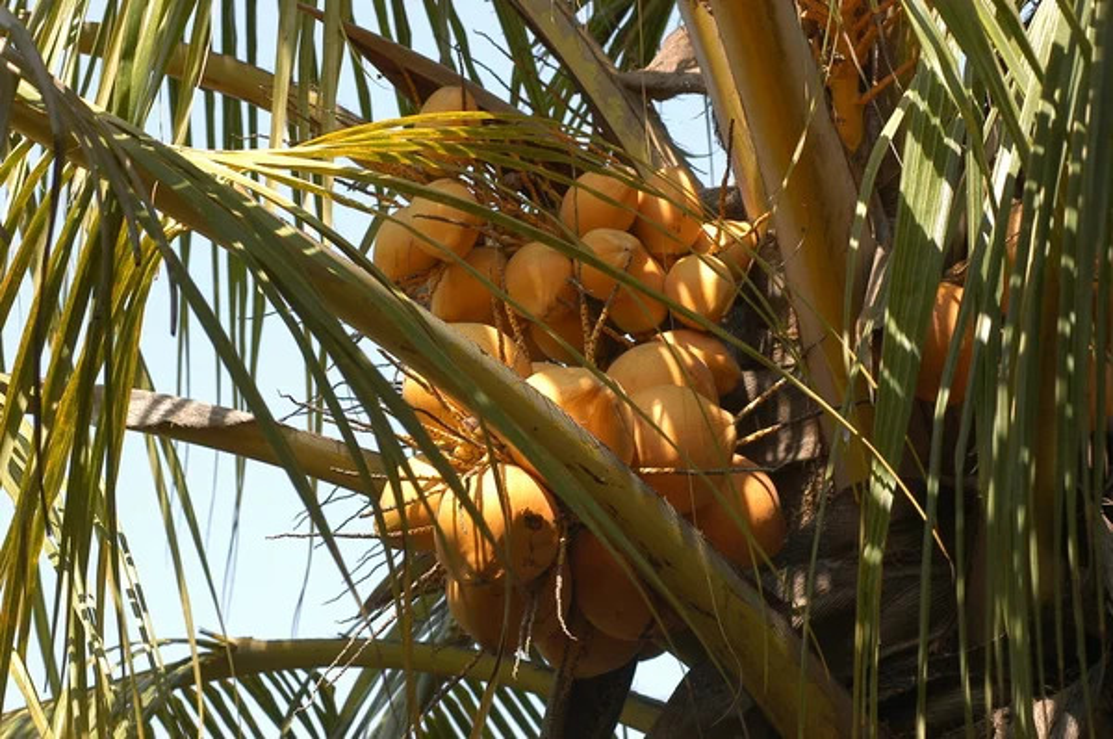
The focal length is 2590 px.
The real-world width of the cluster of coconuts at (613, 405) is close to 0.46 meters.
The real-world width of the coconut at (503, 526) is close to 0.17 meters.
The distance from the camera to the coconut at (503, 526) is 3.37 meters.
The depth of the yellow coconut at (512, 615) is 3.69 meters.
